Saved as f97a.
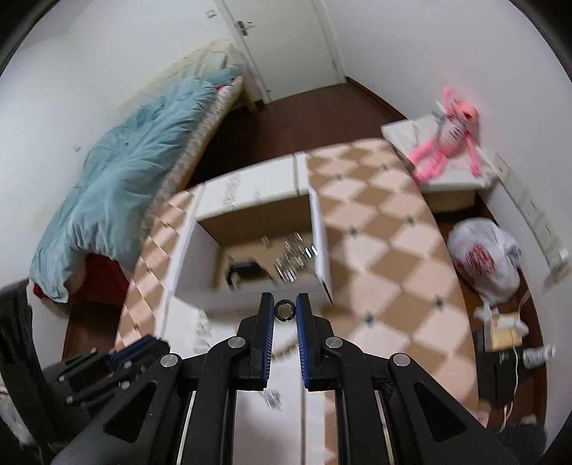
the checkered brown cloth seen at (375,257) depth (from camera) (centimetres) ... 25.6
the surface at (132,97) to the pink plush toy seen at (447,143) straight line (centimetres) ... 287.2
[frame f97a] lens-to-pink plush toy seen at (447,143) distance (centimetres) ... 57.0
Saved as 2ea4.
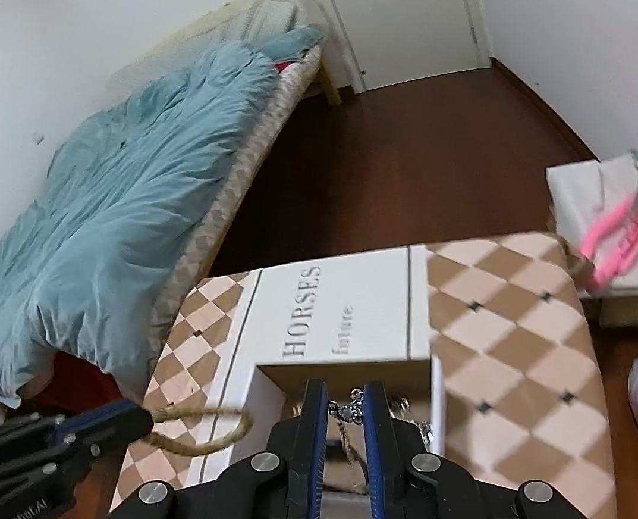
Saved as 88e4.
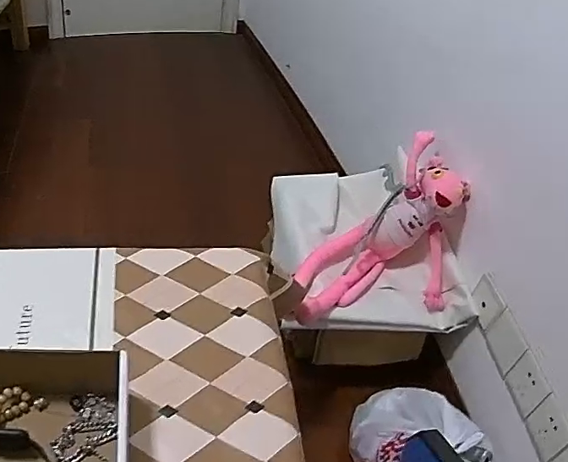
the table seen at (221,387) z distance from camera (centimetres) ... 49.4
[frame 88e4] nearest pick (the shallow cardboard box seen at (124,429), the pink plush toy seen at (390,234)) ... shallow cardboard box
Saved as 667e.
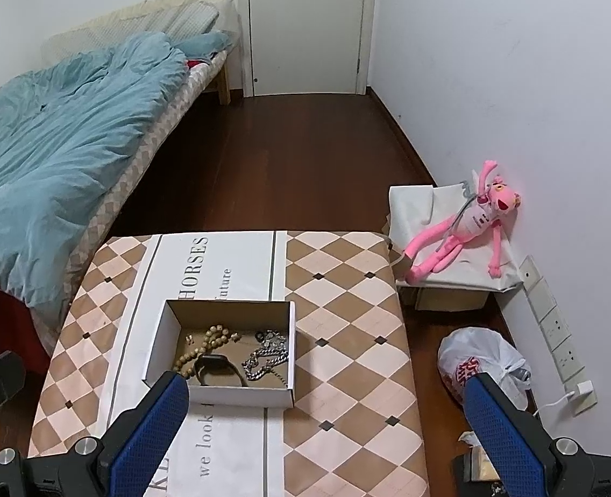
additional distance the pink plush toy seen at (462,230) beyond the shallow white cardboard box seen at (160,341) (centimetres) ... 51.4
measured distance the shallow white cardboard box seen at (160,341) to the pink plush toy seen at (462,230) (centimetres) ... 85.0
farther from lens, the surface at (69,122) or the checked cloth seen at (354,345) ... surface at (69,122)
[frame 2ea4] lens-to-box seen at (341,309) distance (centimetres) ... 44.9
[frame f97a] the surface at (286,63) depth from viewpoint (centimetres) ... 171.3
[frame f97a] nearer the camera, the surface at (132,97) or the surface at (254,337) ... surface at (254,337)
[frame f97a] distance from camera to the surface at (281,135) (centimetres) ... 149.1
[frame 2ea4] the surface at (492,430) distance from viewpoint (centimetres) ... 27.7
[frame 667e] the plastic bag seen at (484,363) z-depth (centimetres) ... 68.2
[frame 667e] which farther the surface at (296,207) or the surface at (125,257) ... surface at (296,207)
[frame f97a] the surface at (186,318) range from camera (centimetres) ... 29.5
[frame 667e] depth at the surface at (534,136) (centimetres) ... 68.6
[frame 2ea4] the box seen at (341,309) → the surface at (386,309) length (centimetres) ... 5.8
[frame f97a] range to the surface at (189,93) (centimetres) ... 110.8
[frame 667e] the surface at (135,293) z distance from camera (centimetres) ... 51.2
